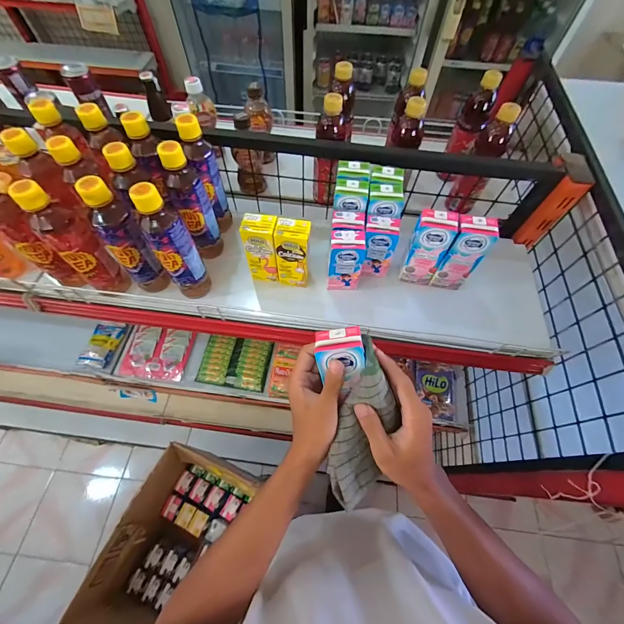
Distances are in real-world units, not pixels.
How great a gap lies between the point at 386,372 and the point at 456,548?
0.222 m

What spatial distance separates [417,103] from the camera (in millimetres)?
469

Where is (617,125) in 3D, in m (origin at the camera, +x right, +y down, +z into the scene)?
(0.780, -0.475, 0.771)

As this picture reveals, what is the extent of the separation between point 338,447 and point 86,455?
5.631 ft

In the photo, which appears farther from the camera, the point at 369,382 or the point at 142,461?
the point at 142,461

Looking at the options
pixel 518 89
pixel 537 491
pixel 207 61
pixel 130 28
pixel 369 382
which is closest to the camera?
pixel 369 382

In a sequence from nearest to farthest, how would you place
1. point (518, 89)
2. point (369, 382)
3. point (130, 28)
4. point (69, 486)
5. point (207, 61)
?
1. point (369, 382)
2. point (518, 89)
3. point (69, 486)
4. point (207, 61)
5. point (130, 28)

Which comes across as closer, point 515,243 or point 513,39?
point 515,243

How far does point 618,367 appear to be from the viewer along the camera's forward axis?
41.6cm

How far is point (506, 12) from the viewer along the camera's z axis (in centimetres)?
122.0

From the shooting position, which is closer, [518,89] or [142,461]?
[518,89]

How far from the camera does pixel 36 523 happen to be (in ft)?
3.979

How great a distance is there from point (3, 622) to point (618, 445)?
6.192ft

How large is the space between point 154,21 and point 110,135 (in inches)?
83.73

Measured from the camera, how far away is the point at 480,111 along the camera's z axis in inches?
21.56

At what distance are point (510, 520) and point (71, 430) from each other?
1.980 metres

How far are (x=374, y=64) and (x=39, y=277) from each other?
66.89 inches

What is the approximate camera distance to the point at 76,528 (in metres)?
1.234

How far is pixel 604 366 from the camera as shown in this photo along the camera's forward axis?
0.439m

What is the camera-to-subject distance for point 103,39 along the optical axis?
6.445 ft

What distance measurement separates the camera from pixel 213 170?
19.02 inches

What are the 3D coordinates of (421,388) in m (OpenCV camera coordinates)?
(0.265, 0.186, 0.731)

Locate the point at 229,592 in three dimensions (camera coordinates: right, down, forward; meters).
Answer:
(-0.087, 0.298, 0.320)
